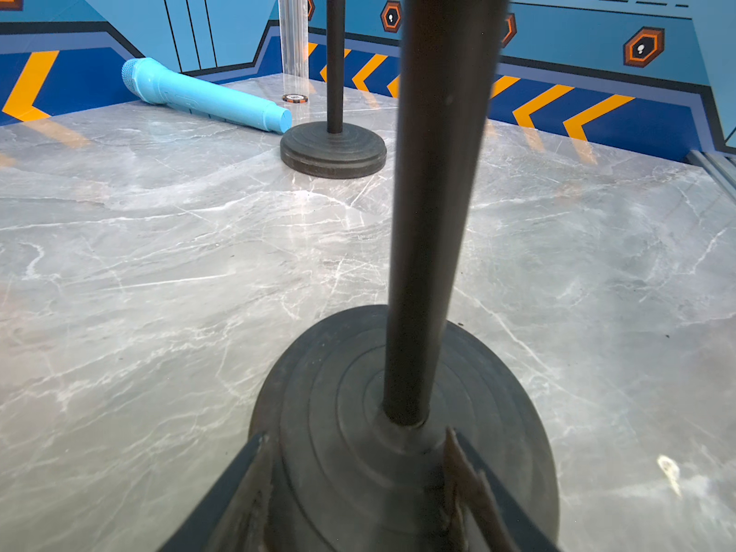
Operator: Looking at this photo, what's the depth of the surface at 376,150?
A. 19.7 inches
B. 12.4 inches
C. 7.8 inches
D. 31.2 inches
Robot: B. 12.4 inches
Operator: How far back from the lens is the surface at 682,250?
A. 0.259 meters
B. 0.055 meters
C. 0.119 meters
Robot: A. 0.259 meters
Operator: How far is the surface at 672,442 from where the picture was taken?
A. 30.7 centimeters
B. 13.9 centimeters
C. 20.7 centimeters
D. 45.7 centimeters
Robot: B. 13.9 centimeters
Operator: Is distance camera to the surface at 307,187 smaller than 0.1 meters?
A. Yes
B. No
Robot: B. No
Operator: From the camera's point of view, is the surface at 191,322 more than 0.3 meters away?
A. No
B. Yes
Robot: A. No
